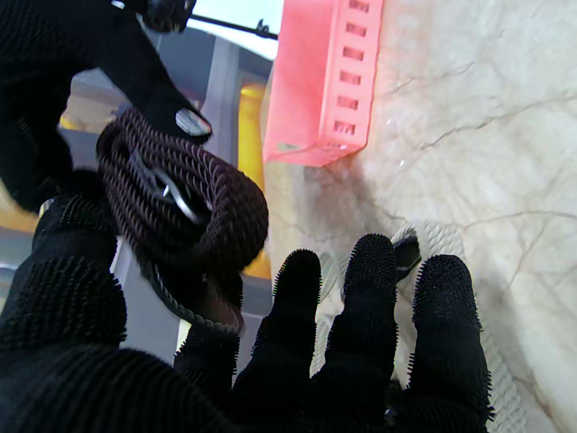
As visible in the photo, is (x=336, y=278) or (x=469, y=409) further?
(x=336, y=278)

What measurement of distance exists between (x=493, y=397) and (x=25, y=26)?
0.283 metres

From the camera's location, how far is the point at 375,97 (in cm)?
33.4

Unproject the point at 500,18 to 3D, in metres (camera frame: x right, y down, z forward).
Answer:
(0.126, -0.118, 0.211)

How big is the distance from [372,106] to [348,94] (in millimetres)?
28

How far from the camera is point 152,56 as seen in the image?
0.491ft

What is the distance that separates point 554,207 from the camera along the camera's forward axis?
0.165 meters

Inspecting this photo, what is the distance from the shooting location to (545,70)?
18.0cm

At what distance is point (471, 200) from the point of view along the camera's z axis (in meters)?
0.210

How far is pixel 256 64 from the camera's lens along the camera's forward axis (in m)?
0.959

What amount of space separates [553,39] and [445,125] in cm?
7.2

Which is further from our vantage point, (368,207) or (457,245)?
(368,207)

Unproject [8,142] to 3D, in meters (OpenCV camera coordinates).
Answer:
(-0.124, -0.033, 0.135)

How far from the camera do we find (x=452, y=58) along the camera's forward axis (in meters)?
0.244

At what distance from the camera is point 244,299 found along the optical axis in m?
0.538

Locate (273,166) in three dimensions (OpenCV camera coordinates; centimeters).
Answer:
(-3.2, -10.2, 67.8)

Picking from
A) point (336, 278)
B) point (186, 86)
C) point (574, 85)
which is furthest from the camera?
point (186, 86)

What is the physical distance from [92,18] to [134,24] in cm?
1.8

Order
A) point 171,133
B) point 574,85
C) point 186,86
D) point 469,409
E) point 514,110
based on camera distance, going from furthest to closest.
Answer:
point 186,86
point 514,110
point 574,85
point 171,133
point 469,409

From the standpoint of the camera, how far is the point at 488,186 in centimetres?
20.0

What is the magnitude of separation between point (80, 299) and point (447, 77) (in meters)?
0.265

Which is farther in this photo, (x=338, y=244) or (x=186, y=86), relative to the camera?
(x=186, y=86)

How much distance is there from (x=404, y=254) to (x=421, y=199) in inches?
1.85
